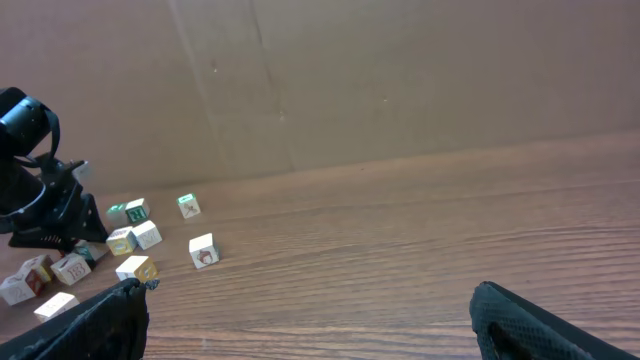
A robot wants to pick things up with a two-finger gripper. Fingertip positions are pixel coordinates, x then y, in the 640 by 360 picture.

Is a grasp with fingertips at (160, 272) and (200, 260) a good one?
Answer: No

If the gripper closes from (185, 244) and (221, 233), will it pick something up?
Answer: No

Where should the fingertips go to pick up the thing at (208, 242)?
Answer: [[188, 261], [226, 249]]

